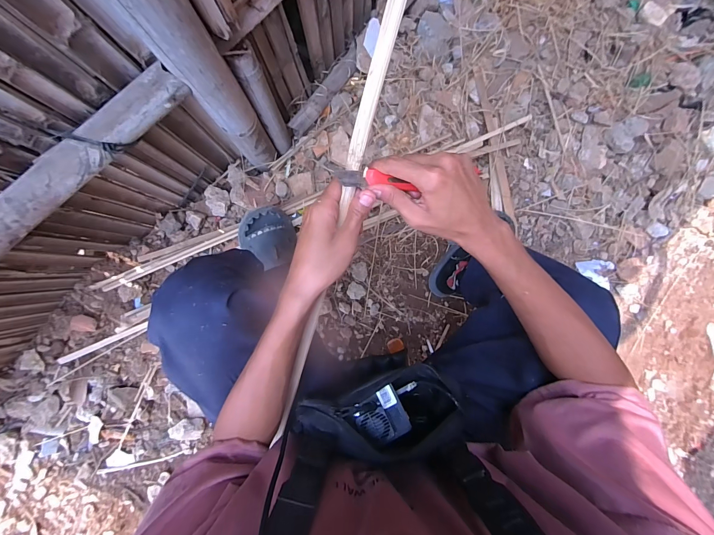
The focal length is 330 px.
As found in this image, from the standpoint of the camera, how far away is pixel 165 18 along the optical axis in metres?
0.38

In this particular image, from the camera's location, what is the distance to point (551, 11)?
2.942 ft

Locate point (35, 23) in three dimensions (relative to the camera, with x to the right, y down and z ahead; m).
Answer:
(-0.349, -0.266, 0.358)

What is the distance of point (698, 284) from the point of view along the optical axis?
39.29 inches

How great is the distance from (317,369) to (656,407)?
42.64 inches

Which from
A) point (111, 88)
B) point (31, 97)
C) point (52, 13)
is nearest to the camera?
point (52, 13)

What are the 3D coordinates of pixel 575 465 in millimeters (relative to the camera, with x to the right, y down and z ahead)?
(210, 190, 317)

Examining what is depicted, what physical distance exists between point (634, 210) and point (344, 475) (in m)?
1.04

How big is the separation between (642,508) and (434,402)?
0.26 metres

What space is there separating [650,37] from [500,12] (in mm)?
419

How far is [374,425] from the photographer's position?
1.398 feet

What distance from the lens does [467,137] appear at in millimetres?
914

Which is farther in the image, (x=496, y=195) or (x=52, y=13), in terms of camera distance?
(x=496, y=195)

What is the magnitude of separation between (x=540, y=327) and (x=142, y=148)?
27.68 inches

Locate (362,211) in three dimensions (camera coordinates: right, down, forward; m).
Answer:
(0.006, -0.062, 0.364)

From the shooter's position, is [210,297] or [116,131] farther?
[116,131]

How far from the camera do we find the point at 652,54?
0.91 m

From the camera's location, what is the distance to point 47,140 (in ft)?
1.49

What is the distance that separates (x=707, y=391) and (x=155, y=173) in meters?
1.63

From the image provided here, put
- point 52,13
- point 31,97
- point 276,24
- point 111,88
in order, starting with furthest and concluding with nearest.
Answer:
1. point 276,24
2. point 111,88
3. point 31,97
4. point 52,13

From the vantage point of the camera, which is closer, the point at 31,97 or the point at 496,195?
the point at 31,97

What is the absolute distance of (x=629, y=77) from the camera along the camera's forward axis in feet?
3.03

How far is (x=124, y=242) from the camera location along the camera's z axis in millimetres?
773
